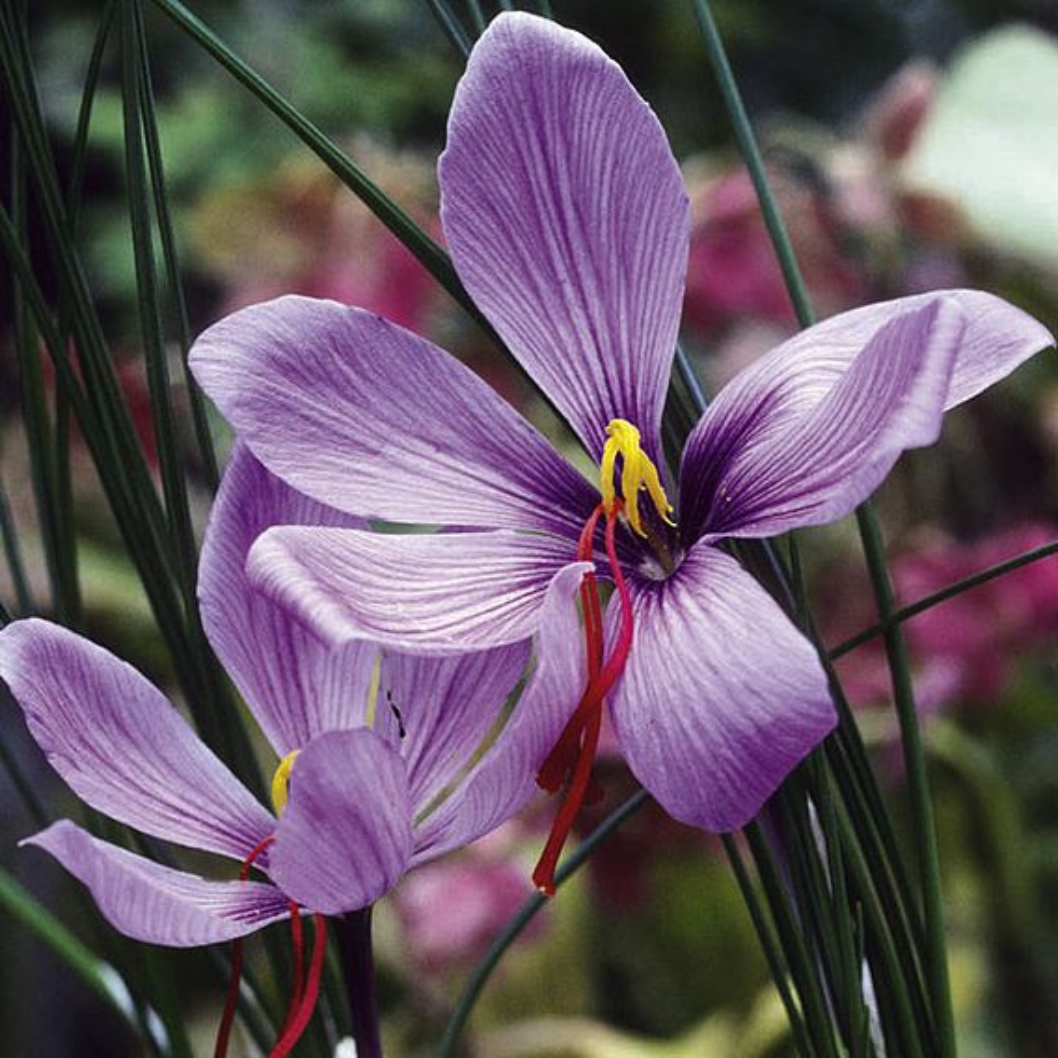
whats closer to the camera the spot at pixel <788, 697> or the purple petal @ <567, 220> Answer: The spot at pixel <788, 697>.
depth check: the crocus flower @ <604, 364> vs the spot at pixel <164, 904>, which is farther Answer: The crocus flower @ <604, 364>.
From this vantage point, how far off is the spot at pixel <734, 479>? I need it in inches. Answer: 7.5 in.
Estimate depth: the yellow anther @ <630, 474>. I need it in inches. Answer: 7.6 in.
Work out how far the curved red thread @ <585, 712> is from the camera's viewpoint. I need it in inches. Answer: 7.0 in.
